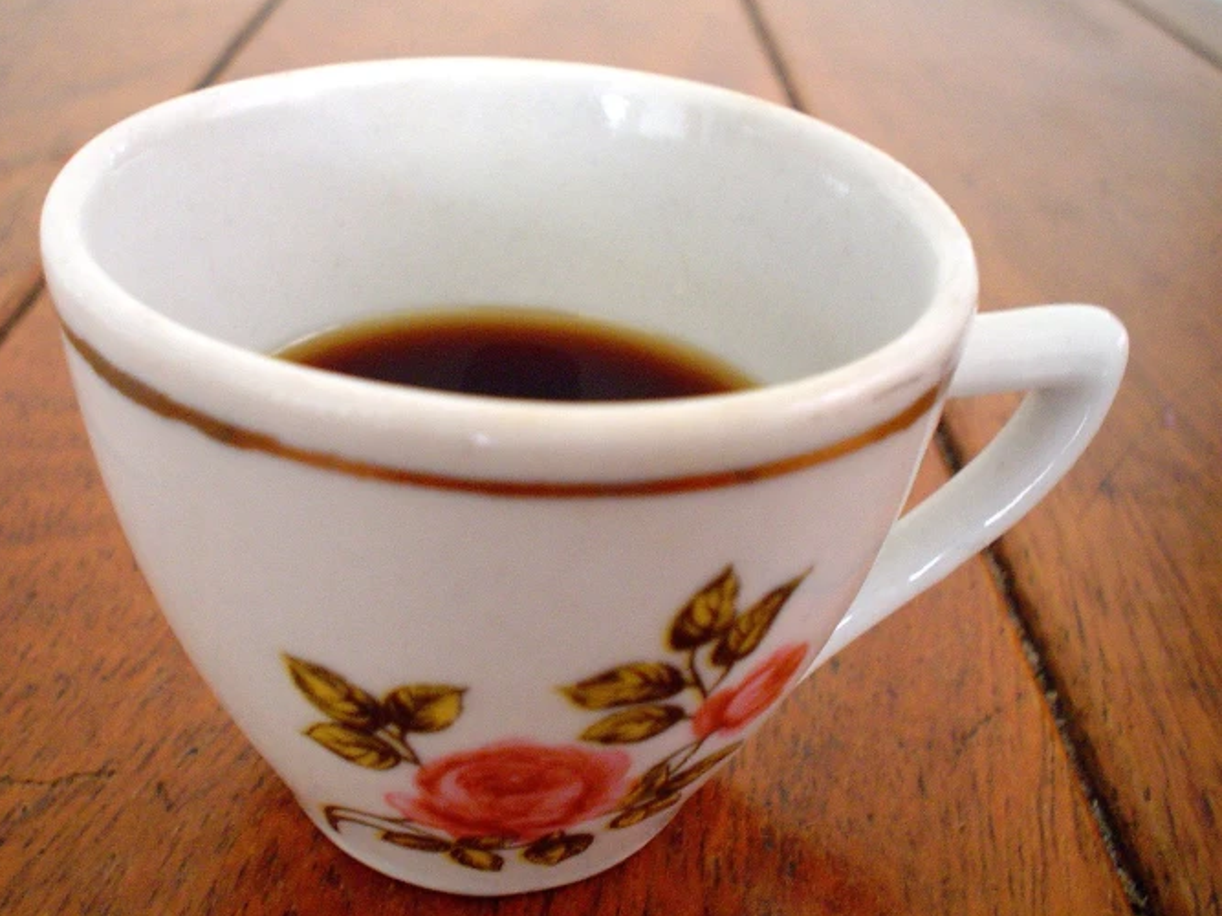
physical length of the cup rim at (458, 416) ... 2.4 inches
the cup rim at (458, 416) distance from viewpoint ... 4.4 inches
